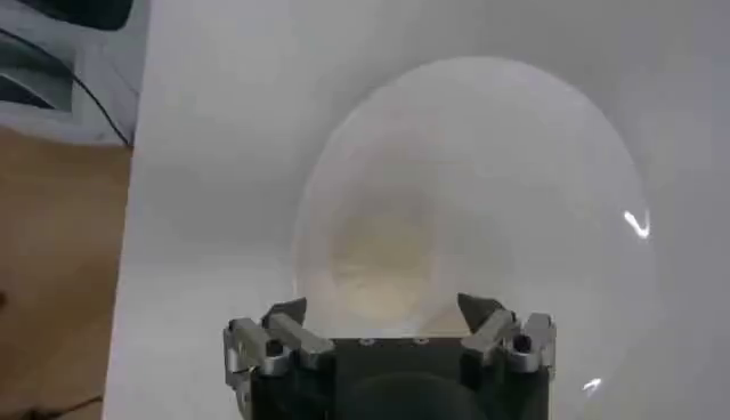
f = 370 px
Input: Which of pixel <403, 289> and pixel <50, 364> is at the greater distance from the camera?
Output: pixel <50, 364>
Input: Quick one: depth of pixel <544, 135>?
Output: 31.3 centimeters
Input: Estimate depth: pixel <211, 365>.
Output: 28.4 centimeters
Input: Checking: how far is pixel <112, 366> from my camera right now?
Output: 27.4 centimeters
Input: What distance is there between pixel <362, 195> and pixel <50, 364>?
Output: 104.9 centimeters
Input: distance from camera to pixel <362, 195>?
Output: 29.2 centimeters
